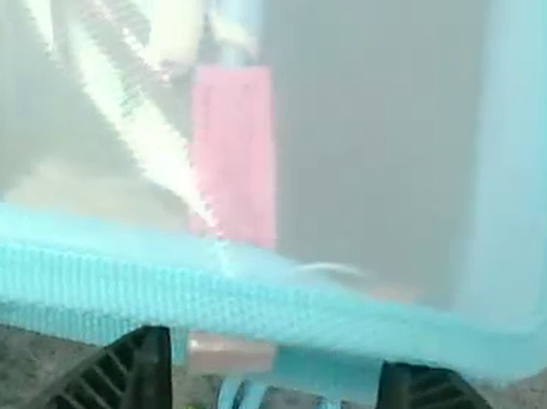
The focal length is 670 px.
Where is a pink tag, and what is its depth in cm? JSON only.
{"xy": [235, 142], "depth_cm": 16.4}
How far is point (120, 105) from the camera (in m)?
0.17
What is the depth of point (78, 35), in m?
0.17
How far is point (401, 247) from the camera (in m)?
0.16
